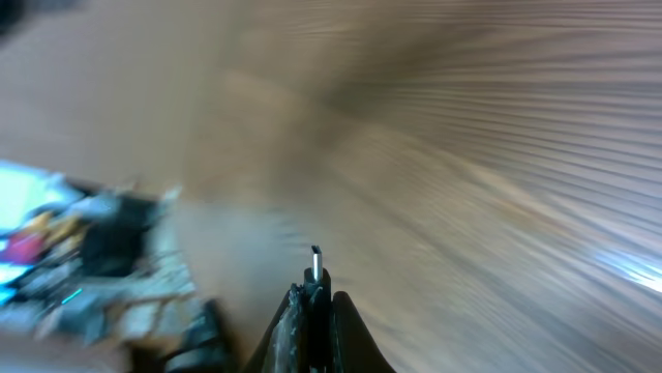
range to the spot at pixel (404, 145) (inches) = 14
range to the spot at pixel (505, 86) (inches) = 11
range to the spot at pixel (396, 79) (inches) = 15
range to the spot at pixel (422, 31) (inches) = 14
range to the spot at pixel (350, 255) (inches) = 15
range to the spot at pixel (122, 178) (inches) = 31
